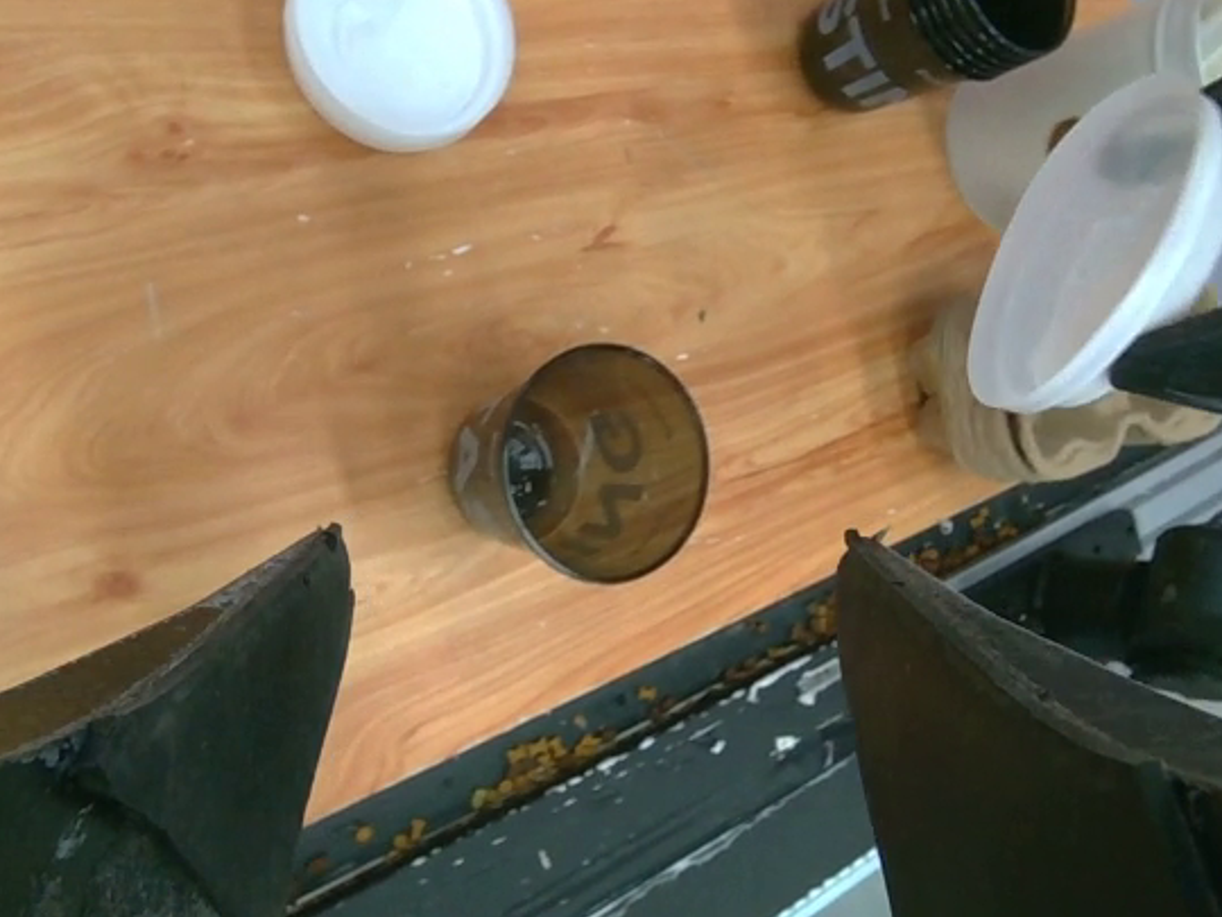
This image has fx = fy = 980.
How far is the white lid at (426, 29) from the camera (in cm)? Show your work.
Physical size ≈ 9.4 cm
Endpoints: (286, 29), (512, 29)
Apparent size = 512 - 286 = 226 px
Depth = focal length · physical size / apparent size = 980 · 9.4 / 226 = 40.8 cm
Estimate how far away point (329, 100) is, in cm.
38.4
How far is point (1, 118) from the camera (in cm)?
35.1
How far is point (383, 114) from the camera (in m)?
0.392
